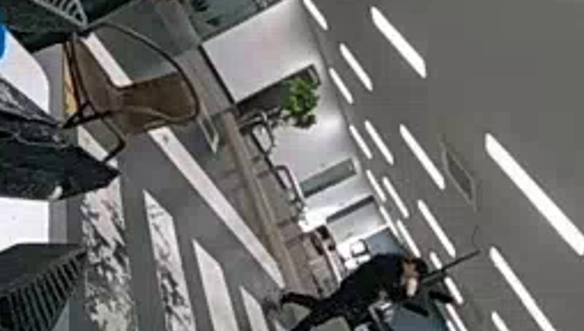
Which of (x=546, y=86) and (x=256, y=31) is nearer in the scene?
(x=546, y=86)

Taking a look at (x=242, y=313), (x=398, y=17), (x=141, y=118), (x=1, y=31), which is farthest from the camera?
(x=398, y=17)

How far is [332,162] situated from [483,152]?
15.901 feet

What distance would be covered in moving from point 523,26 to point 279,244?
5.001 m

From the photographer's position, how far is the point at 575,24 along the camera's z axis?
2867mm

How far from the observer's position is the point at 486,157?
5290 millimetres

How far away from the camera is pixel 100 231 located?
8.016 ft

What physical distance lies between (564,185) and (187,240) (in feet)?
9.560

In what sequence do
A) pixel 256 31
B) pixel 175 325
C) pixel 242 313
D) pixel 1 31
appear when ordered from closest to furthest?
pixel 1 31, pixel 175 325, pixel 242 313, pixel 256 31

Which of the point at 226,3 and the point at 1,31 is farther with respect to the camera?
the point at 226,3

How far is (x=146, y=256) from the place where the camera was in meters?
2.845

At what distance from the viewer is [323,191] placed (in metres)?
10.247

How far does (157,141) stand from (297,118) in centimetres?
546.6

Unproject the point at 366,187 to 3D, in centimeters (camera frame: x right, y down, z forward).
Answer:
(149.8, 42.8, 1034.6)

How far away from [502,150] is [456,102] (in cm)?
77.9

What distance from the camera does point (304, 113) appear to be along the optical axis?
375.75 inches

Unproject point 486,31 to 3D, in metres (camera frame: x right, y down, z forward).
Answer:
(1.511, -1.056, 3.944)

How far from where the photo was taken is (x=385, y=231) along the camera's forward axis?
10758mm

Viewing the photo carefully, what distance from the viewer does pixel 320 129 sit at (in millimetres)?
9775

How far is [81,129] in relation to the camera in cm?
282.0

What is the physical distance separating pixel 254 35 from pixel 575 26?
6.948 metres

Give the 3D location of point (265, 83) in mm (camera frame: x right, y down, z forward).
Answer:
(-514, -1565, 9452)
